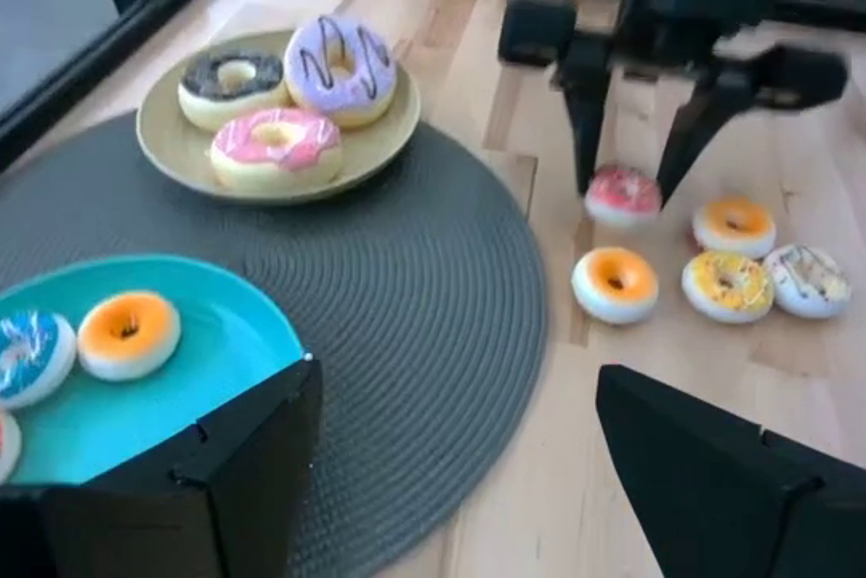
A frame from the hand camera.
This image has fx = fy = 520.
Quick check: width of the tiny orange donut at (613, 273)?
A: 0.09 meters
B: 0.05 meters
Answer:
B: 0.05 meters
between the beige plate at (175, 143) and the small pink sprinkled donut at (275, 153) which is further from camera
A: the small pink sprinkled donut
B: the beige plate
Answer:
B: the beige plate
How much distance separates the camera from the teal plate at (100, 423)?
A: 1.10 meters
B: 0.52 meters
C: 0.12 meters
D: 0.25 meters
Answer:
D: 0.25 meters
